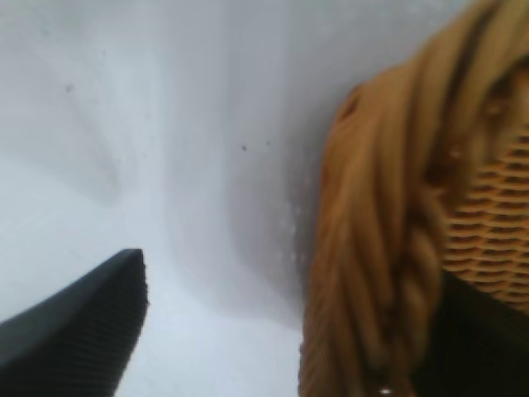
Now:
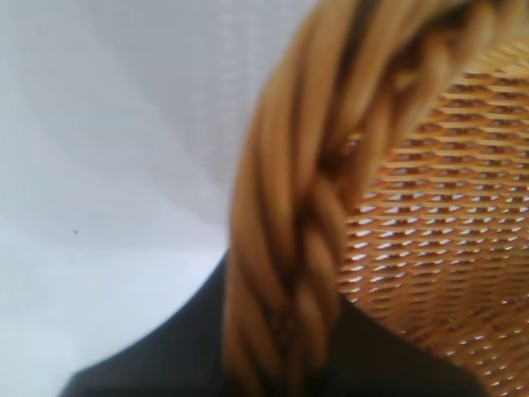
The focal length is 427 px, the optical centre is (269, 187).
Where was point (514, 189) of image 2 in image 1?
out of view
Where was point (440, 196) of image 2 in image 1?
out of view
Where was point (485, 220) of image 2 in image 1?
out of view
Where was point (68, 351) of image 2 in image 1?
[168, 292]
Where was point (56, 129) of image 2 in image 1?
[302, 23]
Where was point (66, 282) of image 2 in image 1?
[212, 208]
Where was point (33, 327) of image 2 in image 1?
[151, 247]
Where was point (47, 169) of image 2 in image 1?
[268, 65]
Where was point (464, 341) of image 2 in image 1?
out of view
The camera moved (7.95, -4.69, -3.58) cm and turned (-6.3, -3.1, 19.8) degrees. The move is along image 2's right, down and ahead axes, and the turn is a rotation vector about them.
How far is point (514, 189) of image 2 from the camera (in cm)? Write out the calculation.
Same point in image 1: out of view, so can't triangulate
Estimated depth ≈ 17.0 cm
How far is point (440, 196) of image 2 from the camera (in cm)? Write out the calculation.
Same point in image 1: out of view, so can't triangulate
Estimated depth ≈ 15.9 cm
